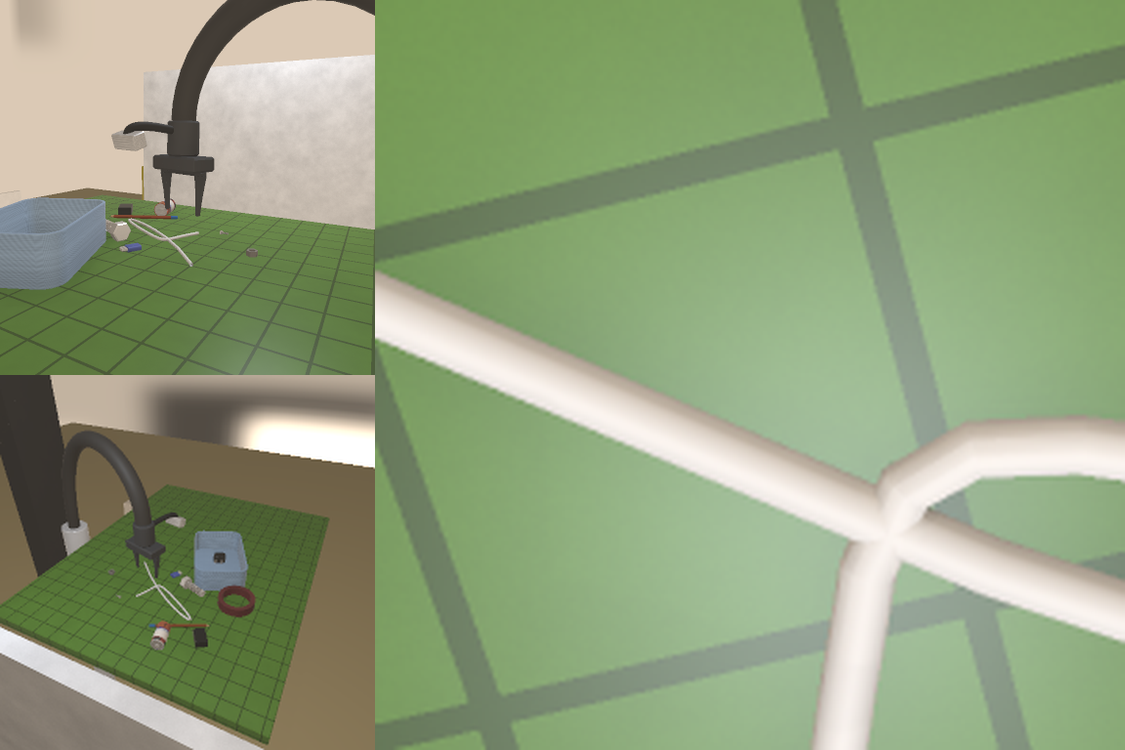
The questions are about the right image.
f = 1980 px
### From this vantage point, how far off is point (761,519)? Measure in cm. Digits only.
18.3

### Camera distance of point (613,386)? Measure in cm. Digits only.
17.4

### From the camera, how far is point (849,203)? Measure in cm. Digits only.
17.1

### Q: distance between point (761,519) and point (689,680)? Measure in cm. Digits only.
1.8

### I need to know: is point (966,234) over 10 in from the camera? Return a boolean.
false

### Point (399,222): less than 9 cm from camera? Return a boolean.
false

